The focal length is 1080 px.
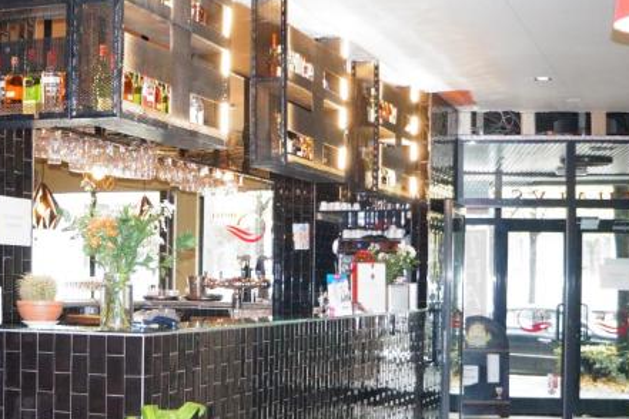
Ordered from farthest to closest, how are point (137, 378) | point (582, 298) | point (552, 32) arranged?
point (582, 298) > point (552, 32) > point (137, 378)

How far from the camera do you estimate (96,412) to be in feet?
14.2

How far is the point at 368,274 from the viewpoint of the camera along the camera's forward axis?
8.09 m

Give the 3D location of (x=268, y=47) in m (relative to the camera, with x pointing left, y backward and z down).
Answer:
(0.28, -6.53, -0.96)

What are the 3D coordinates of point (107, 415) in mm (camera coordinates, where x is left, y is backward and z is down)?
(841, -4309, 839)

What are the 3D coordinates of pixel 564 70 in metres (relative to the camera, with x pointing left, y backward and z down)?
(-1.94, -8.81, -1.08)

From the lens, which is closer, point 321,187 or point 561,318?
point 321,187

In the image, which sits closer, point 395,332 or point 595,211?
point 395,332

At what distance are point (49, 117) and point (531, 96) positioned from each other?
6.16 meters

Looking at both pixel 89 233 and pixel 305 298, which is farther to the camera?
pixel 305 298

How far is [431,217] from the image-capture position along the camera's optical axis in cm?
936

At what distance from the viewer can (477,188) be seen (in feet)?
35.5

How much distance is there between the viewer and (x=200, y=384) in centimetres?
472

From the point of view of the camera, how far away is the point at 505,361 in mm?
11220

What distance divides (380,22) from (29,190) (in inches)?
117

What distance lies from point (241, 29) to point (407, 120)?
2.00m

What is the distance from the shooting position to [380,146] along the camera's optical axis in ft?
27.3

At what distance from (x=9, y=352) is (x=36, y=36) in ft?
5.25

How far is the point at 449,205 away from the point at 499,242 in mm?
1314

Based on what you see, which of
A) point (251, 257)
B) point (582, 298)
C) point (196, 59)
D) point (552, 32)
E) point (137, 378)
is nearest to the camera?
point (137, 378)

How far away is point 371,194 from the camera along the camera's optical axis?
8553 millimetres

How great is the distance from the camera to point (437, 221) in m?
9.57

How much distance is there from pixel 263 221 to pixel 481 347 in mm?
3414
